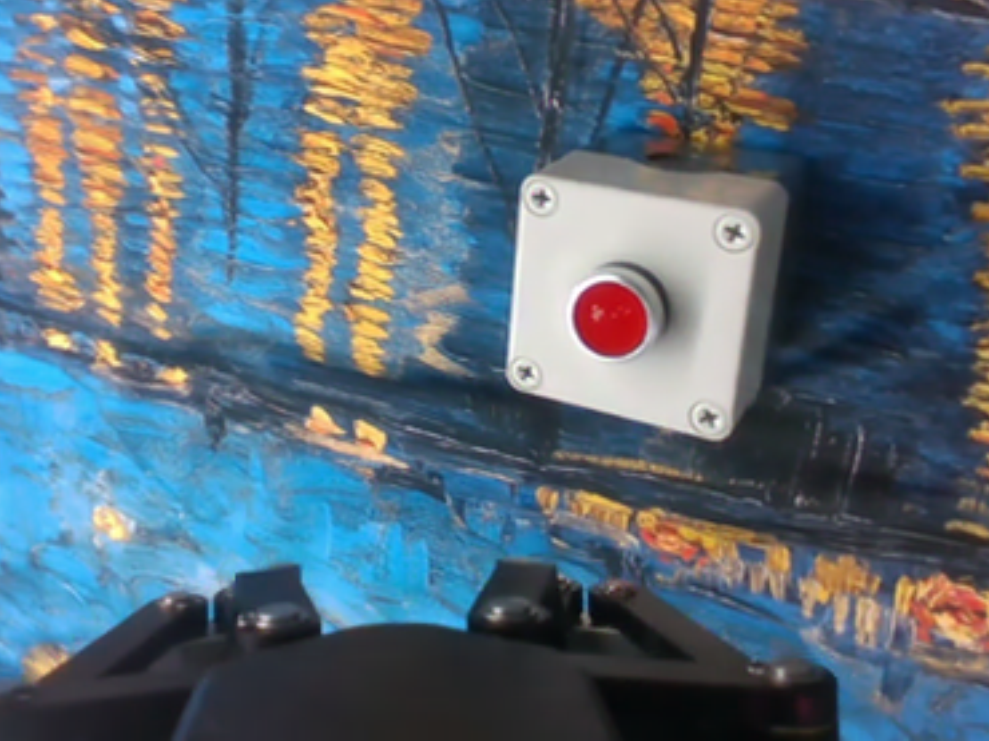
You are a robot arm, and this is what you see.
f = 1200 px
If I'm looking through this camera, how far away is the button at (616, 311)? around 364 mm
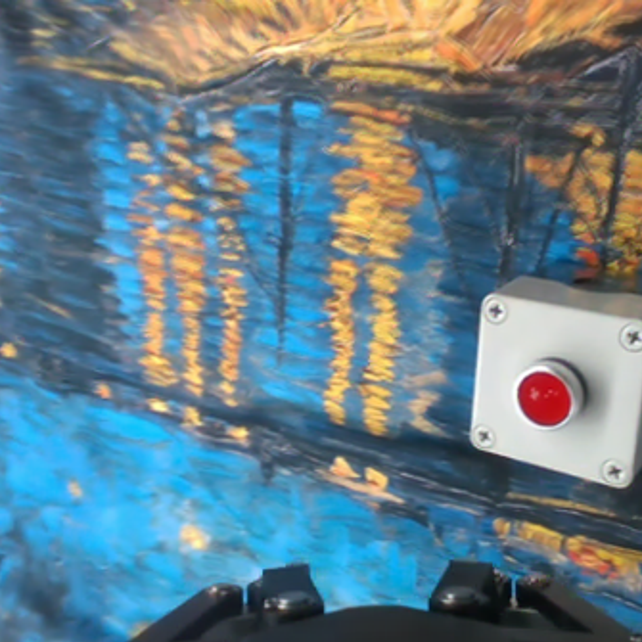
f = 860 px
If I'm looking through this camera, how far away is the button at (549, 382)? around 361 mm
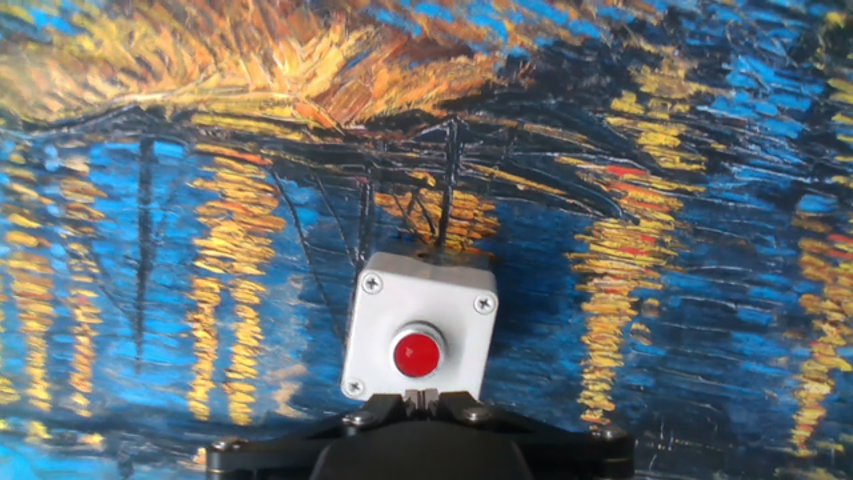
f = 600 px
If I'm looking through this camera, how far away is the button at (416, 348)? around 309 mm
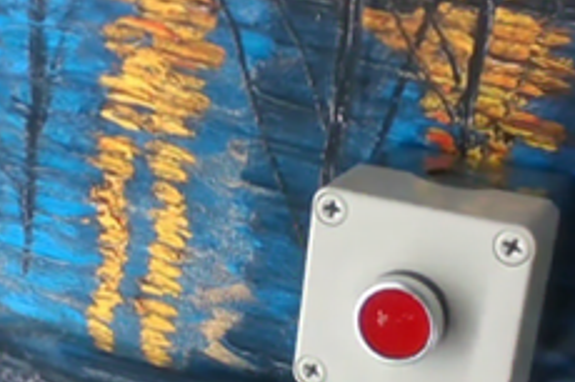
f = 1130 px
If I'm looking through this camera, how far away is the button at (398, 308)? around 364 mm
